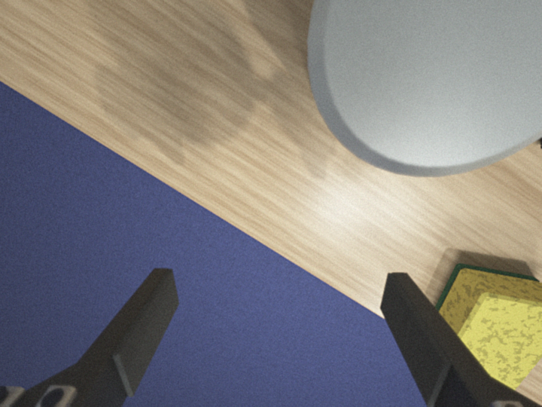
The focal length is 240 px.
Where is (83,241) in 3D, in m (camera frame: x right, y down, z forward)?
(-0.921, 0.186, 1.184)

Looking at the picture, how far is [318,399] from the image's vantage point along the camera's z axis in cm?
132.6

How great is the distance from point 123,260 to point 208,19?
1290 millimetres

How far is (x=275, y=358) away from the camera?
1261mm

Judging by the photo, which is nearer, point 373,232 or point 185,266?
point 373,232

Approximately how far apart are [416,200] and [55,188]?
141.6cm

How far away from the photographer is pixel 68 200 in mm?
1103

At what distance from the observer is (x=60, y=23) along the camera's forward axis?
182mm

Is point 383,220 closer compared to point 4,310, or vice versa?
point 383,220

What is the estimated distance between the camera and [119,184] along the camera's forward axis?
1.023 metres

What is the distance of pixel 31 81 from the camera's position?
0.203 metres

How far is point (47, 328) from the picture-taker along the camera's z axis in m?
1.520

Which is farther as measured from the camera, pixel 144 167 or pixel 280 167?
pixel 144 167

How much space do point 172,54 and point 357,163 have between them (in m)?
0.159

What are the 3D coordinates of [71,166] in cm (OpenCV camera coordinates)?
(-85.3, -15.9, 103.0)

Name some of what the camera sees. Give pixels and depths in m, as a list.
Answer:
- sponge (496, 319): 0.170 m
- can (428, 81): 0.055 m

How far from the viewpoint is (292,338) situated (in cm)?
118.6

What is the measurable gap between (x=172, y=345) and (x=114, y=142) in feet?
4.927
